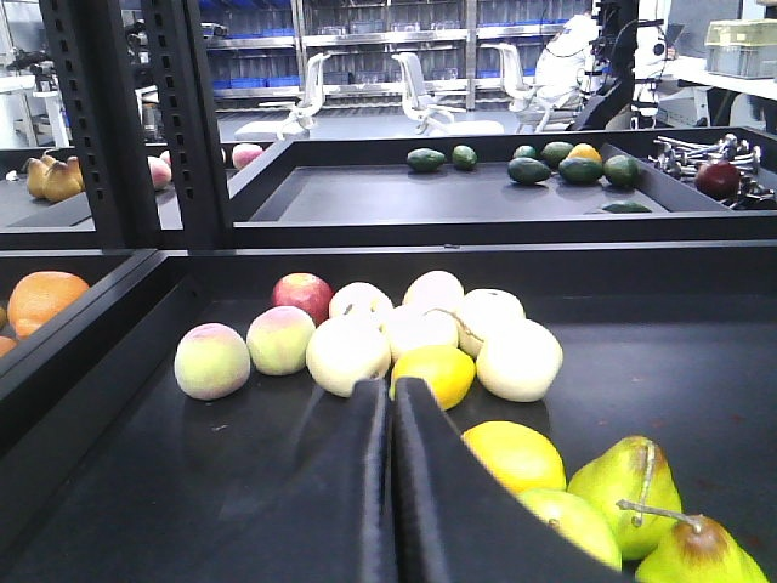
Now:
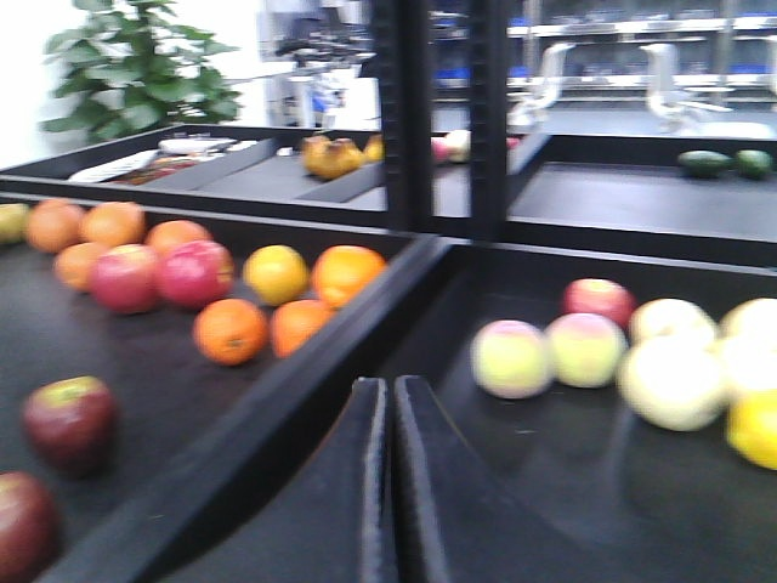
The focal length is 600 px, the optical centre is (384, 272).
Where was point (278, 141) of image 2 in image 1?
[6, 164]
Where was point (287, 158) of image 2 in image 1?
[13, 182]
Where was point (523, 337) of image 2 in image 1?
[214, 337]
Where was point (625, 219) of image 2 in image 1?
[353, 215]
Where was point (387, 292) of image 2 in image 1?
[81, 315]
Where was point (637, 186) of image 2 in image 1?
[370, 184]
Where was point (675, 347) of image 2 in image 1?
[344, 325]
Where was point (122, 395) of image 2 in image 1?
out of view
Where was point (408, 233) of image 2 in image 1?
[124, 251]
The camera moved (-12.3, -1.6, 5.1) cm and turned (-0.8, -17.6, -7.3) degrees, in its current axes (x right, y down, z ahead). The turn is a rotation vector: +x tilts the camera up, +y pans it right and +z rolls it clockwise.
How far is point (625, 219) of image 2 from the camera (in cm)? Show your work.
Match in image 1: (353, 215)
Lens distortion: small
Without the rotation = (353, 215) rotated by (0.8, 17.6, 7.3) degrees = (549, 213)
Shift in x = 549 - 625 = -76 px
Pixels from centre = 549 - 384 = 165 px
Depth = (focal length · move right - pixels from centre · move ahead) / shift = (600 · (-12.3) - 165 · 5.1) / (-76) = (-7380 - 841.5) / (-76) = -8221.5 / (-76) = 108.2 cm
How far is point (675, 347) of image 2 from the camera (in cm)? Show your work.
Match in image 1: (344, 325)
Lens distortion: small
Without the rotation = (344, 325) rotated by (0.8, 17.6, 7.3) degrees = (524, 324)
Shift in x = 524 - 675 = -151 px
Pixels from centre = 524 - 384 = 140 px
Depth = (focal length · move right - pixels from centre · move ahead) / shift = (600 · (-12.3) - 140 · 5.1) / (-151) = (-7380 - 714) / (-151) = -8094 / (-151) = 53.6 cm
